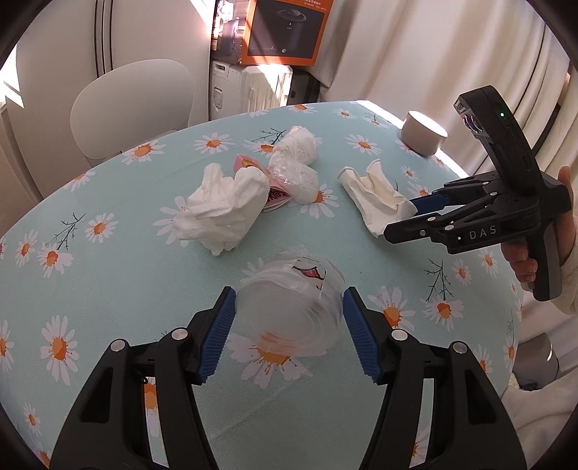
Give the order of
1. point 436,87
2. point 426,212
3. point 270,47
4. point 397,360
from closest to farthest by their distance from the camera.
point 397,360
point 426,212
point 436,87
point 270,47

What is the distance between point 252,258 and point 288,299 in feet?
0.285

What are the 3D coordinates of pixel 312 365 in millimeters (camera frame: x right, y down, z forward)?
(17, 94, 141)

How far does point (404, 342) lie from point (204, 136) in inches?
12.72

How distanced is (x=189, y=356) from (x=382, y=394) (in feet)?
0.497

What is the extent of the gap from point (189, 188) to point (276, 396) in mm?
209

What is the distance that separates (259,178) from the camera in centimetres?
14.6

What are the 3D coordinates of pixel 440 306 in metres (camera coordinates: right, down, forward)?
(0.161, 0.076, 0.186)

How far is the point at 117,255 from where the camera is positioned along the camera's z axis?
0.515 feet

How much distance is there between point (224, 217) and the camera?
13.5 cm

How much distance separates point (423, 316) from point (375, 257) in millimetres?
79

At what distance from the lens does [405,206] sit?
188 mm

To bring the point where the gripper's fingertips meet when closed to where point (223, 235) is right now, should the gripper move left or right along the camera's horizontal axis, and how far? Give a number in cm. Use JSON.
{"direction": "left", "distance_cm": 4.5}

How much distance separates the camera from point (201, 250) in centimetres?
17.9

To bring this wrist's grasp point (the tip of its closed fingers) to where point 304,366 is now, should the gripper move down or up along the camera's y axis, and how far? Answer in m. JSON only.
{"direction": "down", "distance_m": 0.059}

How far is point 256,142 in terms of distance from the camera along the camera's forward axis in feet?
0.945

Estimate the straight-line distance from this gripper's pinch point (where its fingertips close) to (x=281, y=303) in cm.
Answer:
2.5

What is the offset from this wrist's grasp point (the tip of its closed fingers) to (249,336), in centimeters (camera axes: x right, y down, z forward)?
(-2.5, 3.0, 0.1)

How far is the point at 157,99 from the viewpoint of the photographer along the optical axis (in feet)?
1.575

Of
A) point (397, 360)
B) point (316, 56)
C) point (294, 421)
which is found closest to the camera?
point (397, 360)

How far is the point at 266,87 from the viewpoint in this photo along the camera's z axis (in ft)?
2.638

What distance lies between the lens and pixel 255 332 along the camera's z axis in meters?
0.127

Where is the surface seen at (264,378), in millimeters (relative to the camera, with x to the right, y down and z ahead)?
(-16, 98, 130)

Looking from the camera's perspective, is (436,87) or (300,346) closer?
(300,346)

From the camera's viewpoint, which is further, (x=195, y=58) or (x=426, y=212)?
(x=195, y=58)

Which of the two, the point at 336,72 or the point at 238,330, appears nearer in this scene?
the point at 238,330

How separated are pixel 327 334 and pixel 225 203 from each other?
0.097m
